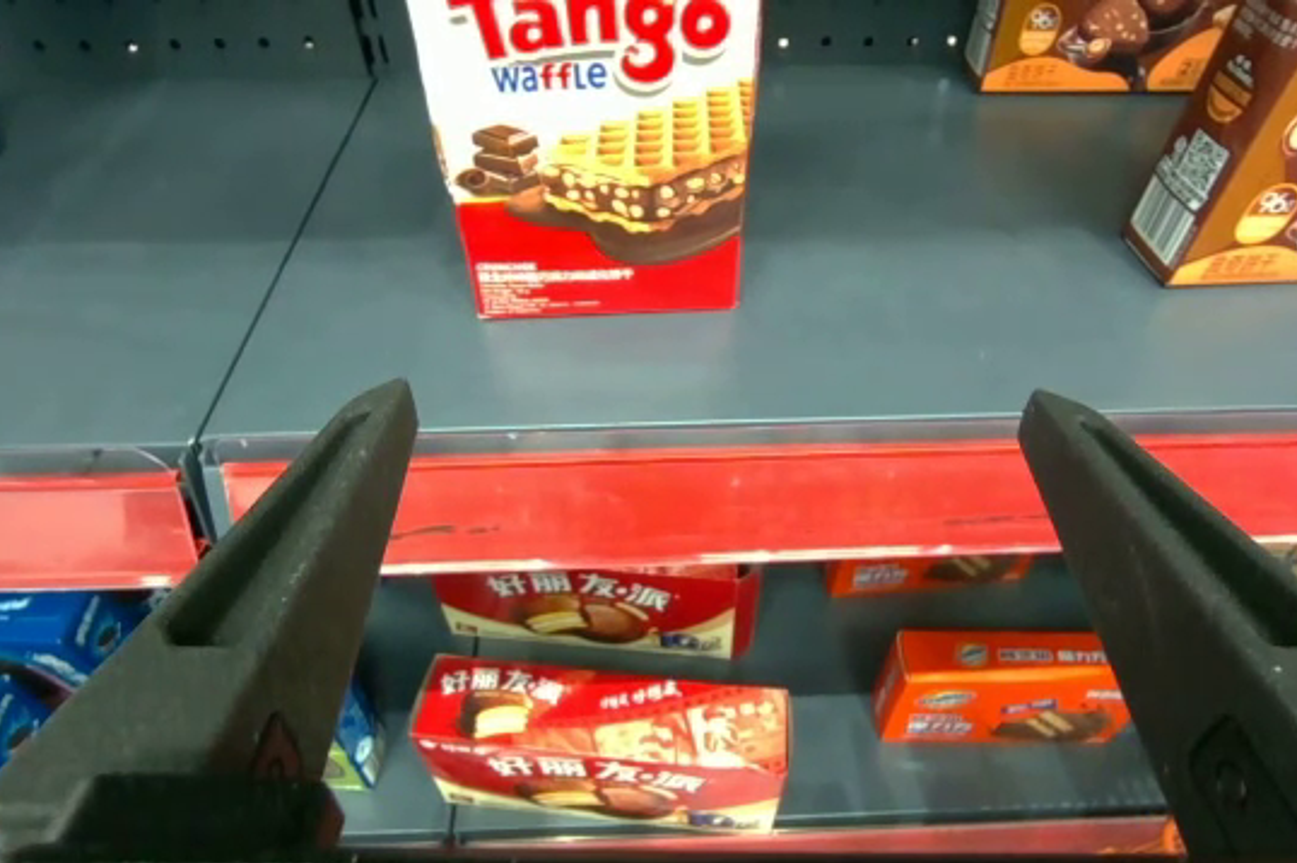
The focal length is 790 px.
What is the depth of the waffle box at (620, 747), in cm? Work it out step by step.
Actual size ≈ 22.4 cm
Endpoints: (412, 726), (786, 764)
Size in pixels = sqrt((786 - 412)^2 + (764 - 726)^2) = 376 px
Distance from the camera = focal length * actual size / size in pixels = 790 * 22.4 / 376 = 47.1 cm
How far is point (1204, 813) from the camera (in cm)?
8.0
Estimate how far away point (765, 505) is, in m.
0.246
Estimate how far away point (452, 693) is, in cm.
48.4
